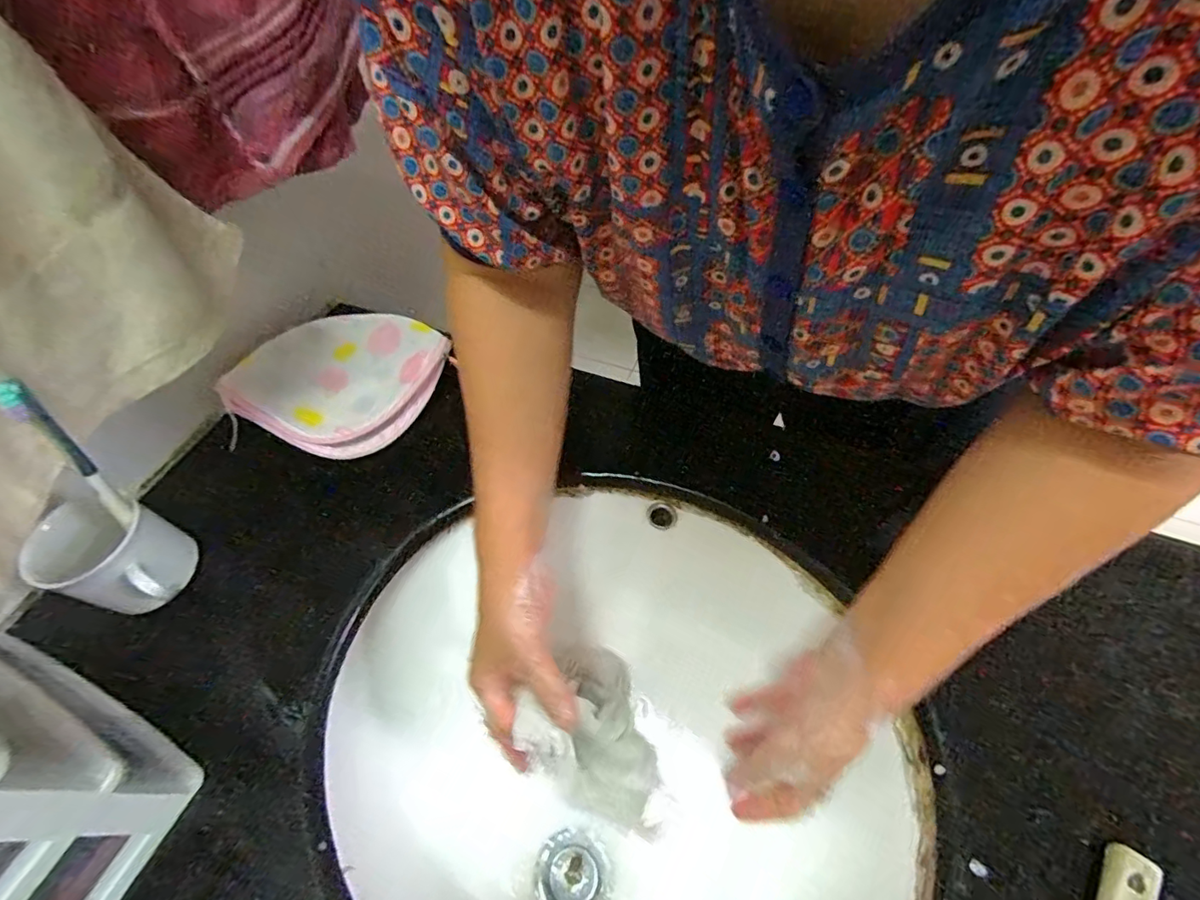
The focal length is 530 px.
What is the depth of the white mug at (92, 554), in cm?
40.8
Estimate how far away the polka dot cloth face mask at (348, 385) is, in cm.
52.1
